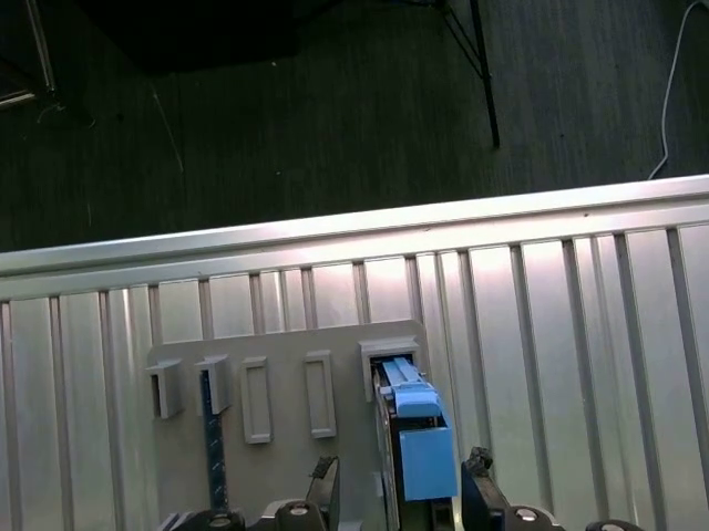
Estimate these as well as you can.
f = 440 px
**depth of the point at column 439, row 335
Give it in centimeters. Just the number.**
32.5

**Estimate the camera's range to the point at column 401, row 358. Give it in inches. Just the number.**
10.9

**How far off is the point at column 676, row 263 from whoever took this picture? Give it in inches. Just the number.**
12.8

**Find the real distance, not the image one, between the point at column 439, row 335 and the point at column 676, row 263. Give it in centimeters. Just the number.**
18.7

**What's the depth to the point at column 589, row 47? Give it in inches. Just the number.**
45.0

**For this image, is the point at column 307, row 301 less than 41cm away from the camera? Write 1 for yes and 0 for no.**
1

